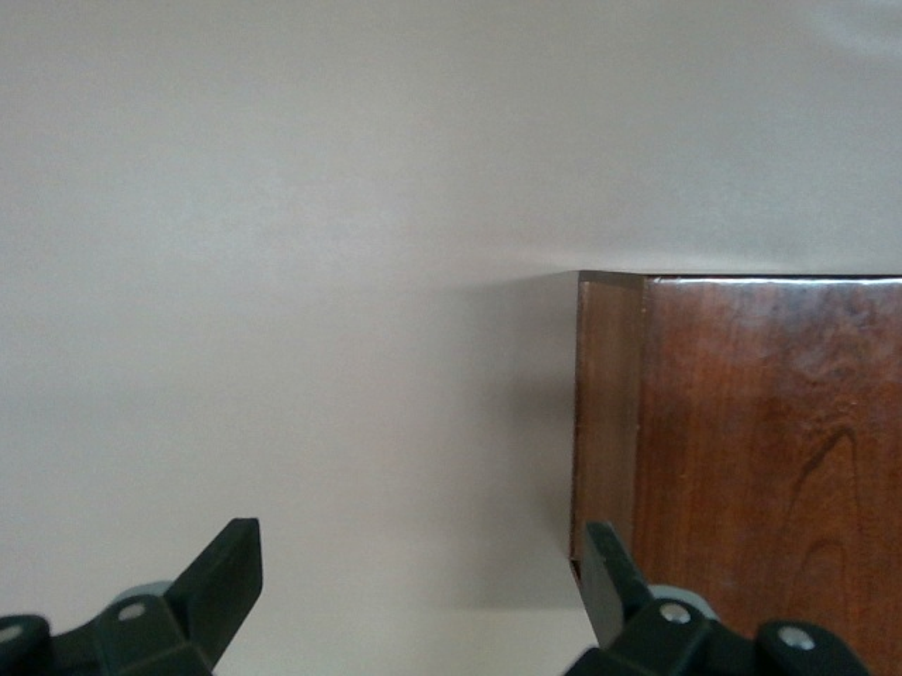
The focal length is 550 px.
gap fingertips the box at [761, 451]	346 mm
